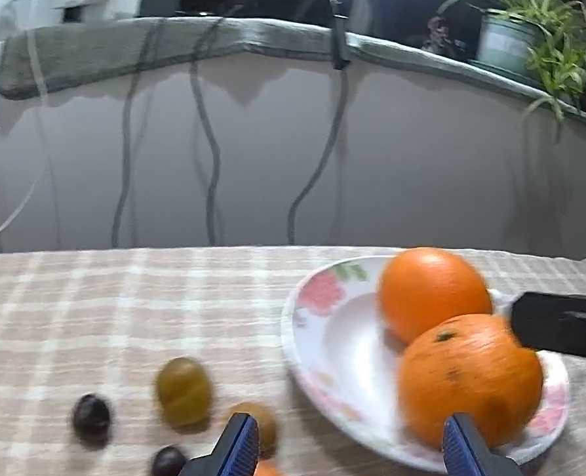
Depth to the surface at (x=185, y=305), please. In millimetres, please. 271
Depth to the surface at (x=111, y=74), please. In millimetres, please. 410
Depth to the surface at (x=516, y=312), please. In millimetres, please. 116
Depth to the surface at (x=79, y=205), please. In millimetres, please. 483
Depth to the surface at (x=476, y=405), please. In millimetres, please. 143
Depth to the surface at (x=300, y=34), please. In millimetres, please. 431
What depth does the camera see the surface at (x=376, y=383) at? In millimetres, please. 218
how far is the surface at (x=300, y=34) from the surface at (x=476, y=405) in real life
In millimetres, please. 428
